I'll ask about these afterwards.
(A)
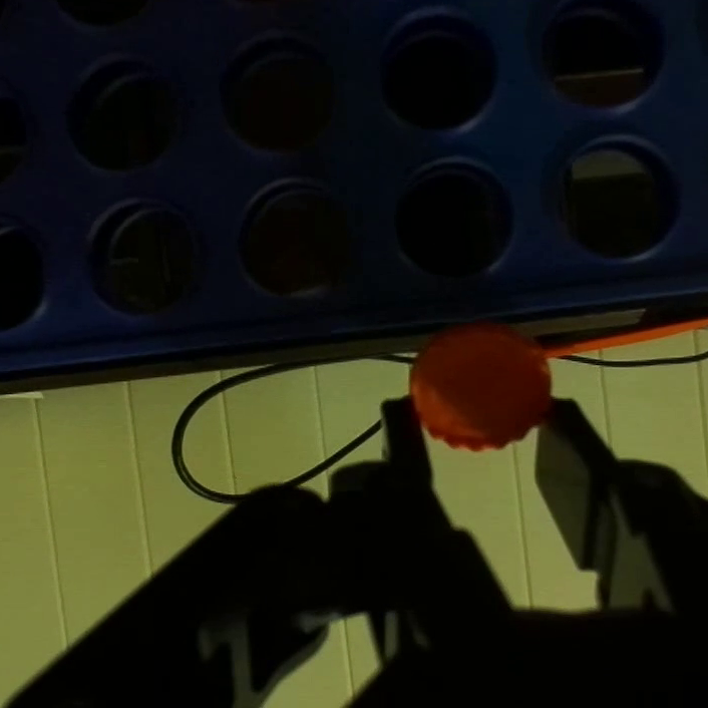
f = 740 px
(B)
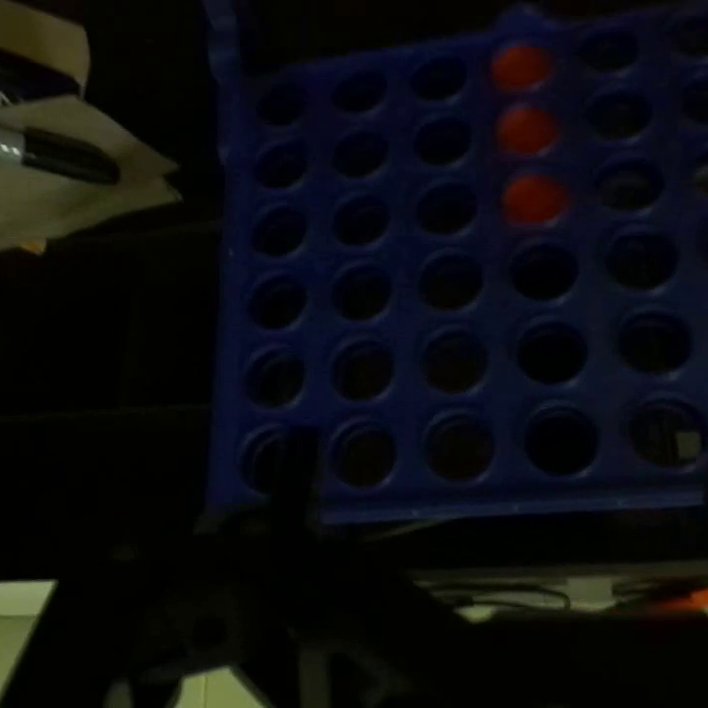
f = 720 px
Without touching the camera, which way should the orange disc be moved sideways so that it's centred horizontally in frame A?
Left.

